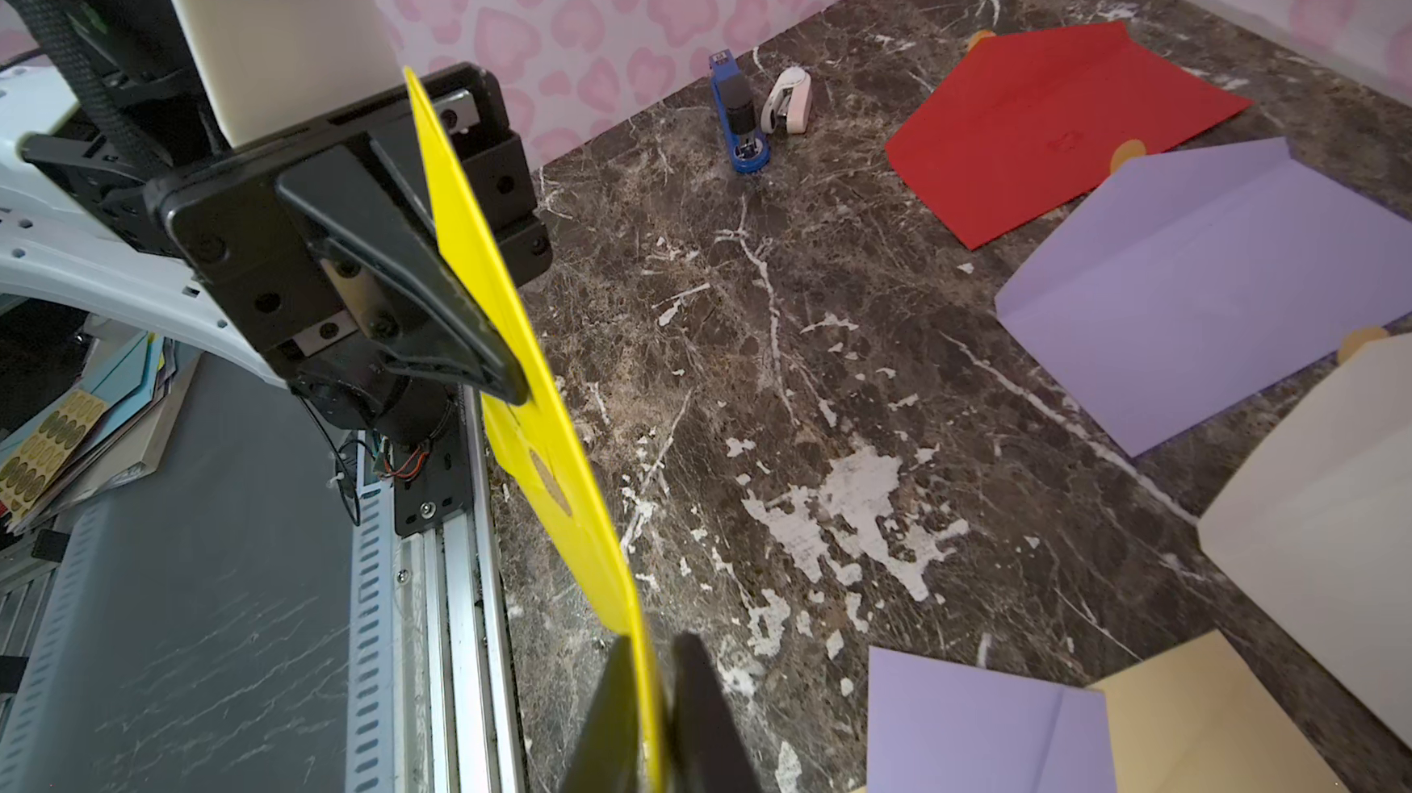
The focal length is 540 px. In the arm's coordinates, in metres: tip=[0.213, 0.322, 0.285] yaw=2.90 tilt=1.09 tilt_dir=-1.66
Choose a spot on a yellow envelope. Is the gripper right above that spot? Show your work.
Yellow envelope: pixel (1218, 770)
Spot straight below the gripper: (653, 666)
Gap right in the image ≈ 0.193 m
Gap up in the image ≈ -0.016 m
Image right, in the arm's axes = (cos(yaw), sin(yaw)) = (cos(2.90), sin(2.90)) = (-0.971, 0.239)
Image up, in the arm's axes = (-sin(yaw), cos(yaw)) = (-0.239, -0.971)
Move = gap right × image right + gap up × image up = 0.193 × (-0.971, 0.239) + (-0.016) × (-0.239, -0.971) = (-0.184, 0.062) m
Goal = tip + move = (0.213, 0.322) + (-0.184, 0.062) = (0.029, 0.384) m
Distance to move = √((-0.184)² + 0.062²) = 0.194 m
Lined up (within 0.02 m)? 0.194 ≥ 0.02, so no
